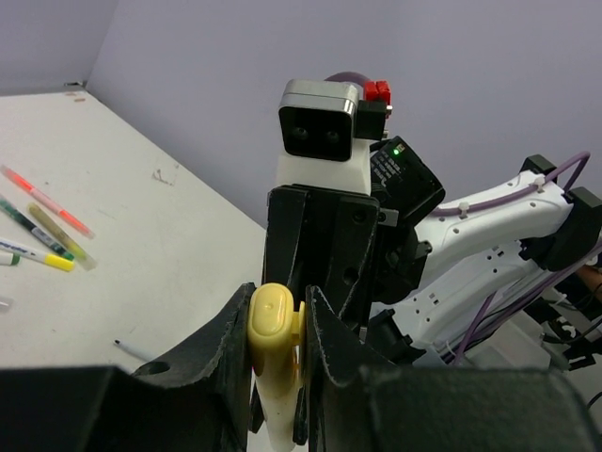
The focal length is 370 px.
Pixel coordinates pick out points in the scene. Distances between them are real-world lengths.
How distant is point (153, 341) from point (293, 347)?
0.396 meters

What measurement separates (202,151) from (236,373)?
2.607ft

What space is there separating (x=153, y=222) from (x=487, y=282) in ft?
1.670

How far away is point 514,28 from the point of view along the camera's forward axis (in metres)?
0.618

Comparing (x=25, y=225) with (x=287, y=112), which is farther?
(x=25, y=225)

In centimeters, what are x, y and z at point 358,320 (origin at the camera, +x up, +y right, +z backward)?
(-5.4, 3.1, -21.6)

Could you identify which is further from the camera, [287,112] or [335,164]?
[335,164]

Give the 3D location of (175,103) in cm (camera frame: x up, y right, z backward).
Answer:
(27.5, -28.8, -79.8)

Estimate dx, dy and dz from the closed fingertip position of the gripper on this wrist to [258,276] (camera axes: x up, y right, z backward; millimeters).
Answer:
(-63, -81, -526)

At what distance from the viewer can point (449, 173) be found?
0.725 m

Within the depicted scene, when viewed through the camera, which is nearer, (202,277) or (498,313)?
(498,313)

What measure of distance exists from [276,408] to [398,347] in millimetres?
409

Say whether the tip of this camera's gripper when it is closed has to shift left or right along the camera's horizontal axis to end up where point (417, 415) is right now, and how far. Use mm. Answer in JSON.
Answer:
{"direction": "right", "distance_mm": 18}

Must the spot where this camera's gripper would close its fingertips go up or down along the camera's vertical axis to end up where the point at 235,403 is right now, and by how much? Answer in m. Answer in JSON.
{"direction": "down", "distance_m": 0.019}

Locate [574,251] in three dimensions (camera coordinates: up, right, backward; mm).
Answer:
(-26, 303, -411)

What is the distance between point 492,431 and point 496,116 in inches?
29.92

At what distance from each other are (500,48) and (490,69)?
3.5 centimetres

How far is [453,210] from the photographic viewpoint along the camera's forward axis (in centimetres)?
37.7

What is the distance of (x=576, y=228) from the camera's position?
0.388 m

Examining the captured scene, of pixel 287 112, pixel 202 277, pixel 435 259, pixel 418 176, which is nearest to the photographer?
pixel 287 112

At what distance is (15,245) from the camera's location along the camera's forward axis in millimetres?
422

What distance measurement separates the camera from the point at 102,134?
0.692 meters

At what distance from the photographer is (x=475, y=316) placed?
0.488m

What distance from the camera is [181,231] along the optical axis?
63.1 centimetres

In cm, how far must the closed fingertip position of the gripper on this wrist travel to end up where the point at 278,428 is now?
6.1

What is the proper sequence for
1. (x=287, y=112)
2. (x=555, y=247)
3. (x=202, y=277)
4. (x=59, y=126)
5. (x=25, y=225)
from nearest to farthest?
1. (x=287, y=112)
2. (x=555, y=247)
3. (x=25, y=225)
4. (x=202, y=277)
5. (x=59, y=126)

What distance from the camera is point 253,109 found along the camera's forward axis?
30.32 inches
